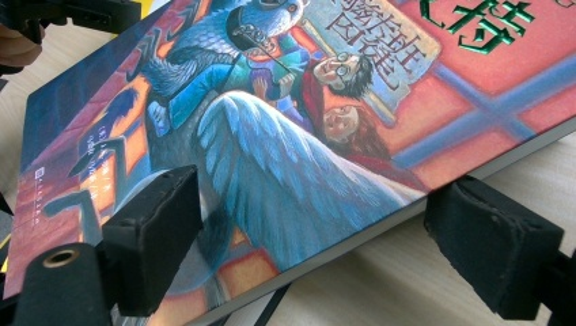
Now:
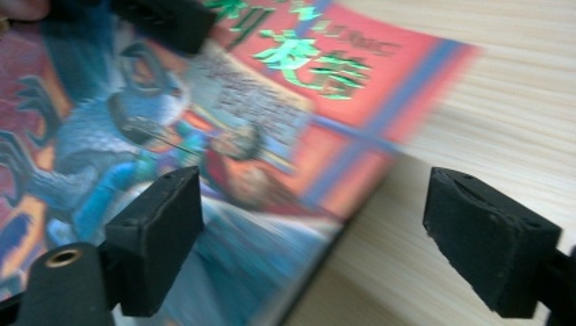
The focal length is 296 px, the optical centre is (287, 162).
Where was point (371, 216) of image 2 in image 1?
hidden
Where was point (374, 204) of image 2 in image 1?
hidden
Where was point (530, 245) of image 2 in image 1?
on the gripper
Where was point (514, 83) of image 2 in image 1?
out of view
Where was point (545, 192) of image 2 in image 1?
out of view
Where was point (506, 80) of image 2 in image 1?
out of view
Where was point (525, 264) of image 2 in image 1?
on the gripper
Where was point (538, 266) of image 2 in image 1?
on the gripper
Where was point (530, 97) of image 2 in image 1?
out of view
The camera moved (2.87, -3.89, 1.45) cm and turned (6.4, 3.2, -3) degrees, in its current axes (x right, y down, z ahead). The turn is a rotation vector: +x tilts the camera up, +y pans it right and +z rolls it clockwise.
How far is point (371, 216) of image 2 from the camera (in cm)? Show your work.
Match in image 1: hidden, so can't triangulate
Depth ≈ 15.6 cm
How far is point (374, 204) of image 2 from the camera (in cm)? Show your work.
Match in image 1: hidden, so can't triangulate
Depth ≈ 16.0 cm
